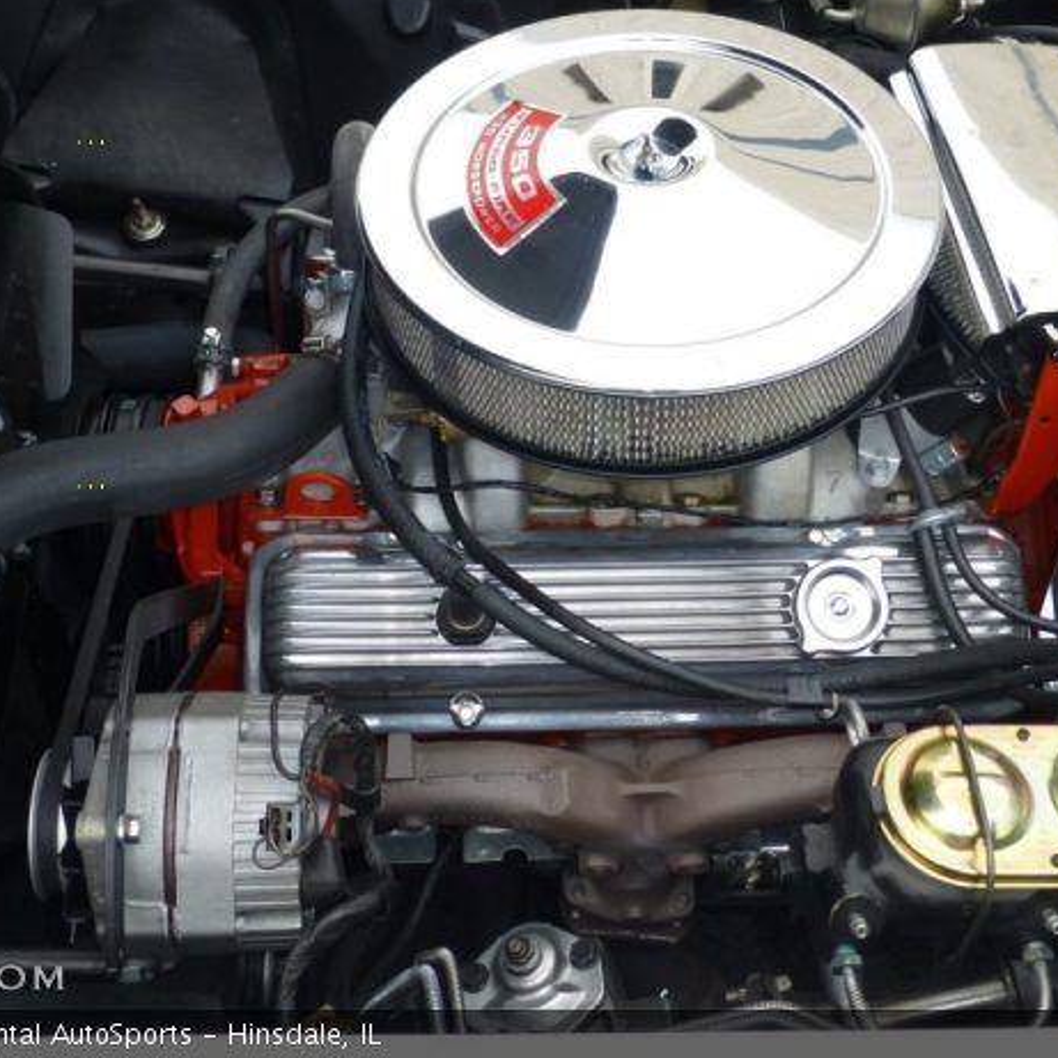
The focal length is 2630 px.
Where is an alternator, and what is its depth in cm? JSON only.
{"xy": [196, 827], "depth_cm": 154.4}
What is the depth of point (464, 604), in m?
1.650
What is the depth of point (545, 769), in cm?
160.8
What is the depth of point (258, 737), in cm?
156.4
